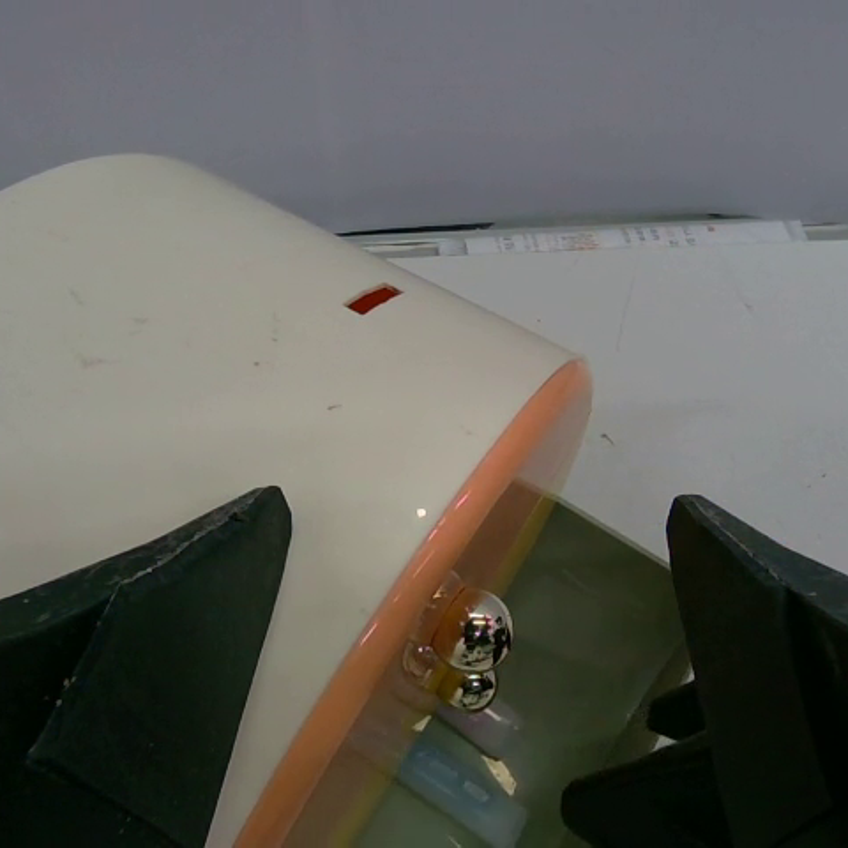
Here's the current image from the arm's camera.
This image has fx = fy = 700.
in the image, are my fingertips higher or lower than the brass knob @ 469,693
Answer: higher
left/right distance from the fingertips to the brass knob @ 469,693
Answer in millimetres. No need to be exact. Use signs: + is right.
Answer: -6
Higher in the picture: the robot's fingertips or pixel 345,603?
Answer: the robot's fingertips
